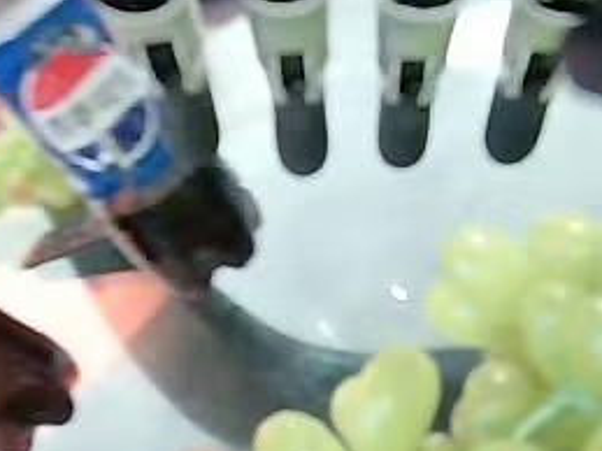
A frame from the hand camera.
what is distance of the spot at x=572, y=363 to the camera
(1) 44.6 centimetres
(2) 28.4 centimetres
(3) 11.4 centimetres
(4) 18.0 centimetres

(4)

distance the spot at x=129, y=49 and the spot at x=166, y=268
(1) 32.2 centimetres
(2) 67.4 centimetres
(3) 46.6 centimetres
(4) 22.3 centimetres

(4)

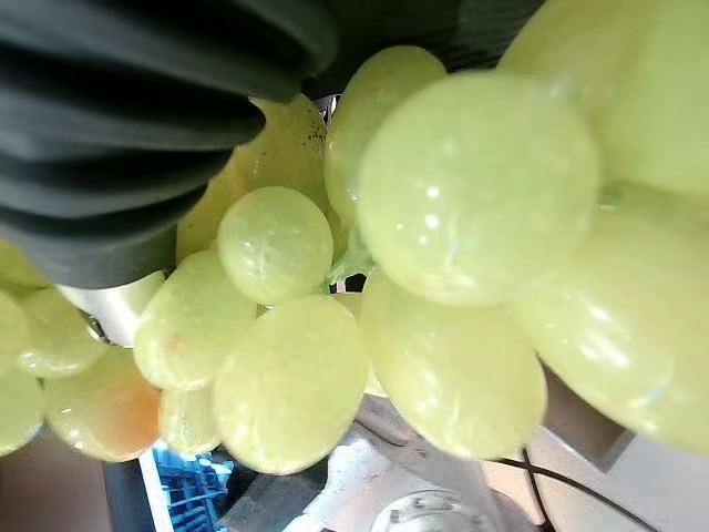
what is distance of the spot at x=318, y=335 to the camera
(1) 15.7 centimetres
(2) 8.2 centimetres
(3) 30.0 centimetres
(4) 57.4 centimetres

(2)

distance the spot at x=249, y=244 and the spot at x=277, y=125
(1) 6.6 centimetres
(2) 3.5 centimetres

(2)

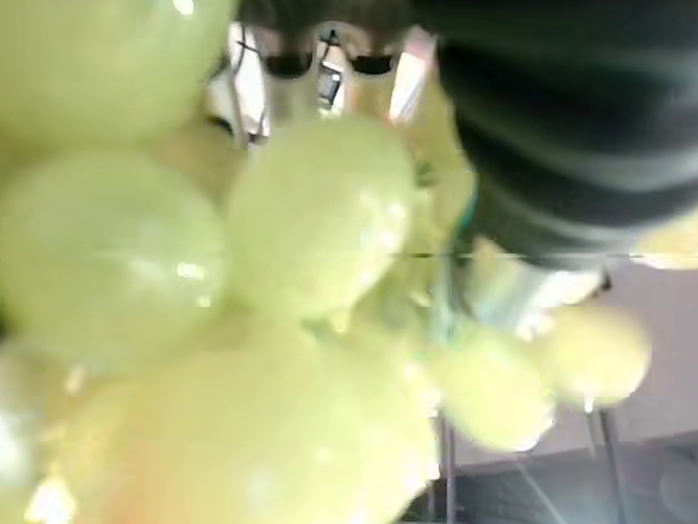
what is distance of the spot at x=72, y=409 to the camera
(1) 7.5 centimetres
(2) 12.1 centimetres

(1)

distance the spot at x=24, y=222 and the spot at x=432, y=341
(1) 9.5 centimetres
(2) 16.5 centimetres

(1)

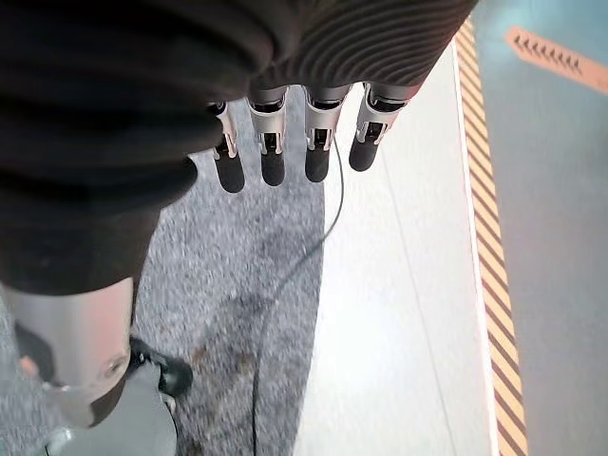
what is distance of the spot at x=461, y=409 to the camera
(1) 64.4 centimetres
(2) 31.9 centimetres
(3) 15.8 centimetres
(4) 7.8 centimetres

(1)

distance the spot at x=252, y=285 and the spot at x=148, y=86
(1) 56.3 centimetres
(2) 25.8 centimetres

(1)

